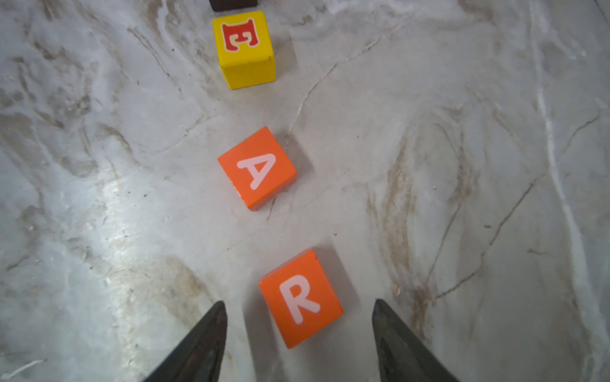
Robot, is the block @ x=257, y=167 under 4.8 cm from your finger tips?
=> No
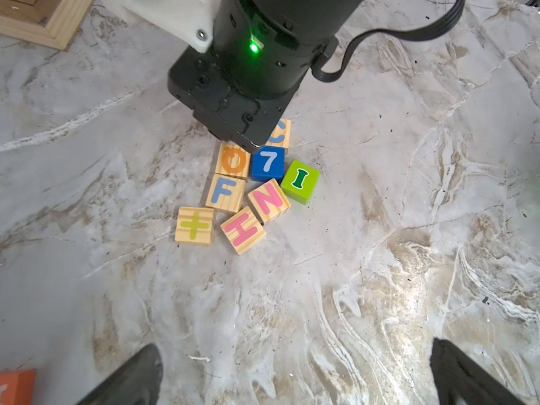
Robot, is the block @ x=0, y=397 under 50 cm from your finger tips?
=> Yes
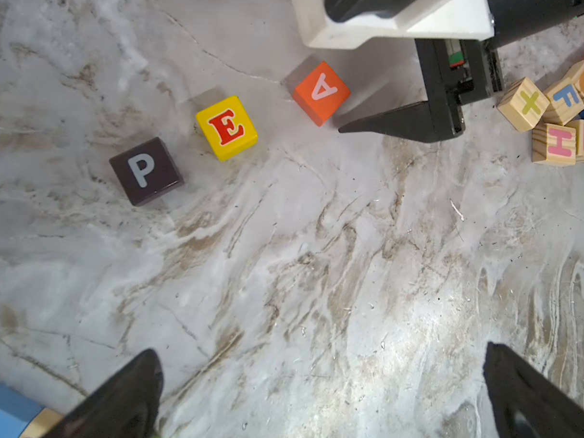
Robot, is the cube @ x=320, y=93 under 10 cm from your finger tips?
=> No
